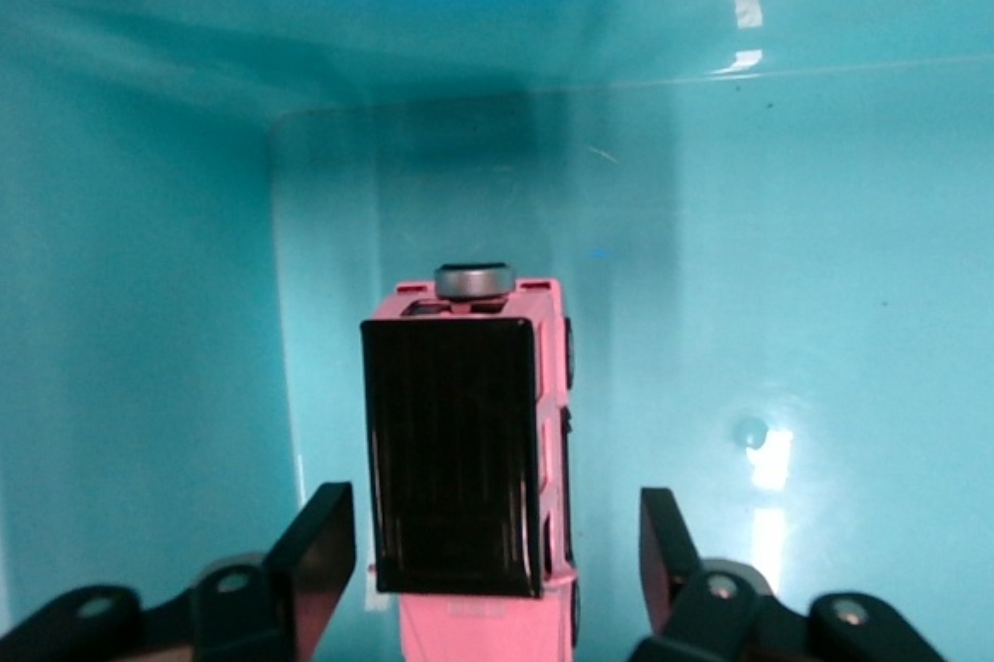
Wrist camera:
How far in front of the end effector tip, along its axis, is the turquoise bin at (762, 103) in cm? A rough figure will do. Return JSON. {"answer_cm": 4}
How far are the gripper fingertips from the pink jeep toy at (468, 348) in cm? A rough figure will do. Return JSON. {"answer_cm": 5}
alignment move for the turquoise bin at (762, 103) in cm? A rough figure will do. Return JSON. Positive means right and up. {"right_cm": 8, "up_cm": 11}
